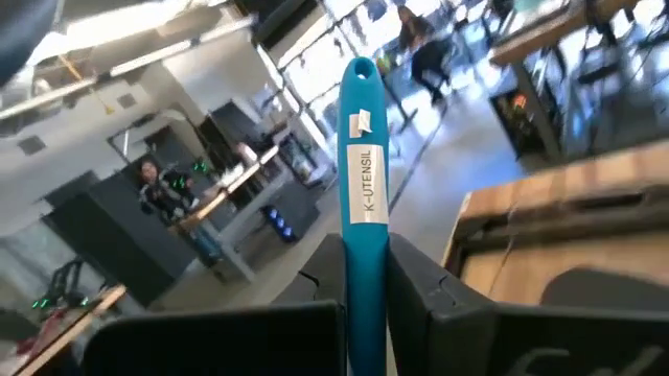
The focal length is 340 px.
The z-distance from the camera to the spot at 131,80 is 4.18 m.
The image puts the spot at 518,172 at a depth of 2.12 m.
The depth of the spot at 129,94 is 4.13 m.
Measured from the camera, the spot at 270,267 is 3.24 m away.
